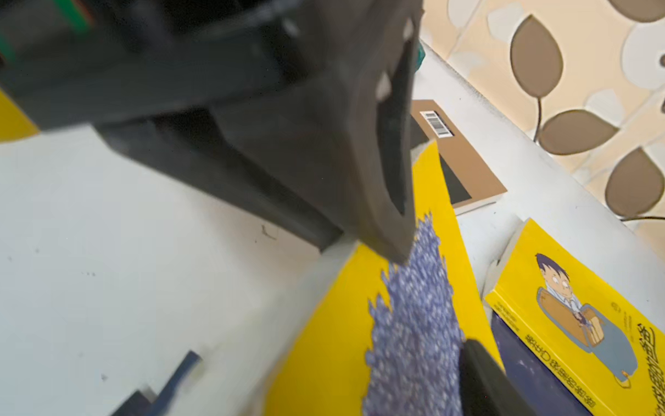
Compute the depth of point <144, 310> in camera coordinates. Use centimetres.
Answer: 22.6
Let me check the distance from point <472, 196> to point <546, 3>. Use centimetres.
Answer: 32.6
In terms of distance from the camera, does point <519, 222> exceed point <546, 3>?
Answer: Nope
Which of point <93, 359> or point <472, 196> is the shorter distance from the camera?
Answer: point <93, 359>
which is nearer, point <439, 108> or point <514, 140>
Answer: point <439, 108>
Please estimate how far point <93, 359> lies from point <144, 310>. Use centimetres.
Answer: 3.1
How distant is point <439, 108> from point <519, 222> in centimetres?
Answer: 16.0
